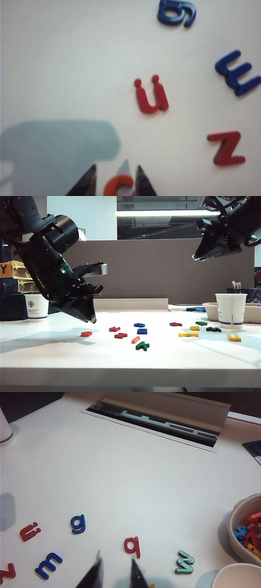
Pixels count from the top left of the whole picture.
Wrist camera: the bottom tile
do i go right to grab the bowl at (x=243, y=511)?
yes

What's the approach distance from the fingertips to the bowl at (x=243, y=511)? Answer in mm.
159 mm more.

